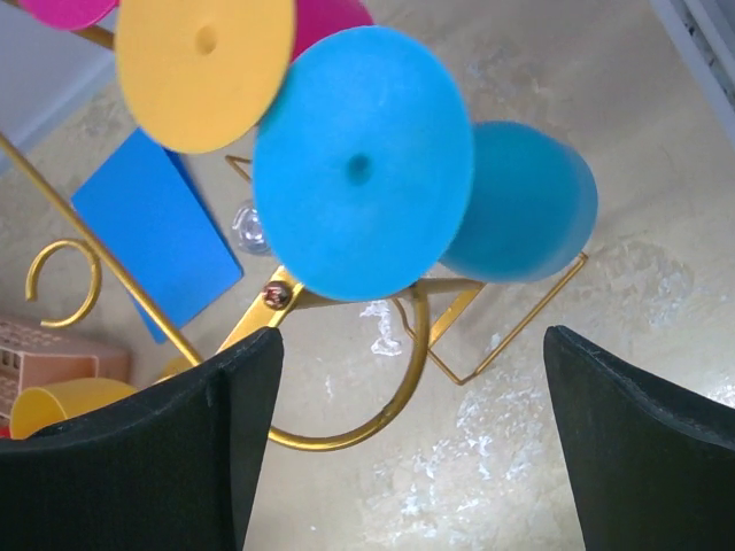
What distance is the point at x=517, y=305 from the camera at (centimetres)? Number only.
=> 45.1
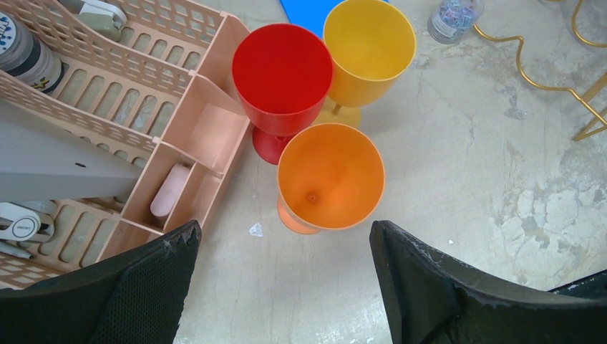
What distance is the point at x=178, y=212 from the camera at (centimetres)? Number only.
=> 32.2
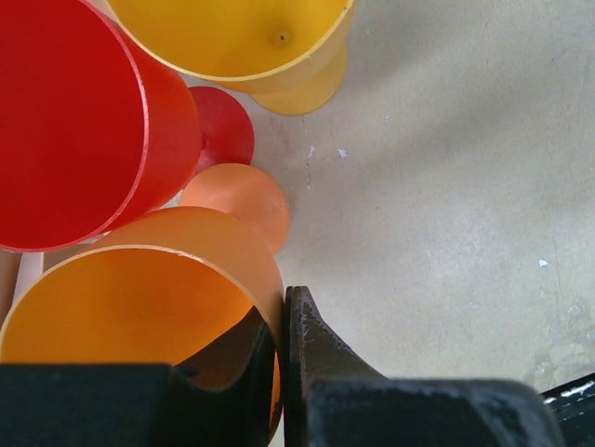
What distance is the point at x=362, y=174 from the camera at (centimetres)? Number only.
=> 28.2
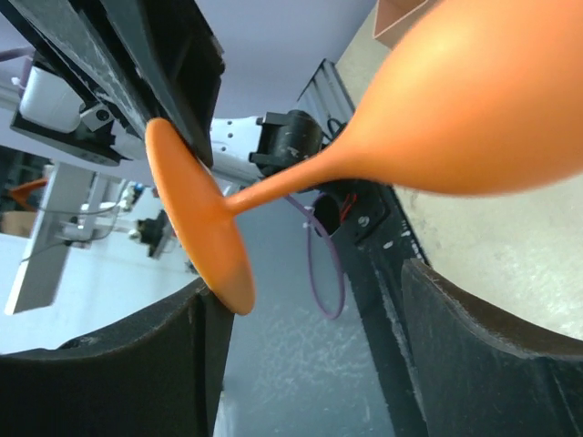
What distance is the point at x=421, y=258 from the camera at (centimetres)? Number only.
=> 41.8
